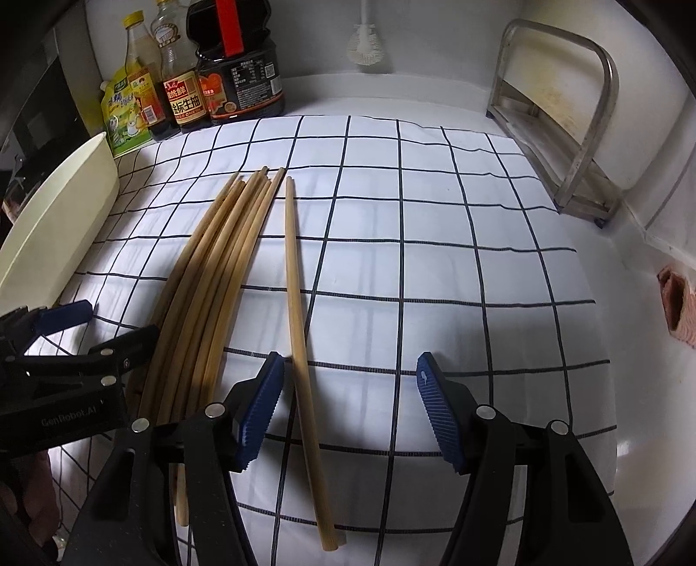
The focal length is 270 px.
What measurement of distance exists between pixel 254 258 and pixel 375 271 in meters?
0.074

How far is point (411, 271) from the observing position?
0.484ft

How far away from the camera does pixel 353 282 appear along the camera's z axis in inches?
5.76

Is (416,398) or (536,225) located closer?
(416,398)

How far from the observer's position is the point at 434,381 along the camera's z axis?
0.307 ft

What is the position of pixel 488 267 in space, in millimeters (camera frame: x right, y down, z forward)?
(82, -17, 143)

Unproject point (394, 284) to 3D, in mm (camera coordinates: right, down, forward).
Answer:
(24, -7, 144)

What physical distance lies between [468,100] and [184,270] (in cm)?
39.9

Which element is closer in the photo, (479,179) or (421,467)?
(421,467)

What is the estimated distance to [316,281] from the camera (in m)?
0.148

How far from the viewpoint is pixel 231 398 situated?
81mm

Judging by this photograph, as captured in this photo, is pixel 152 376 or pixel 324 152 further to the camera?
pixel 324 152

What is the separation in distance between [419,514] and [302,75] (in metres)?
0.455

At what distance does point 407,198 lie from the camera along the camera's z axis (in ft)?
0.577

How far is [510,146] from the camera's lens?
0.647 ft

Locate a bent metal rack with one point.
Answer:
[561,131]

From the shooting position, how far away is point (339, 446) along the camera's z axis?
0.105 m

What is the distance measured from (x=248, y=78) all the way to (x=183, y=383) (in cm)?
30.1
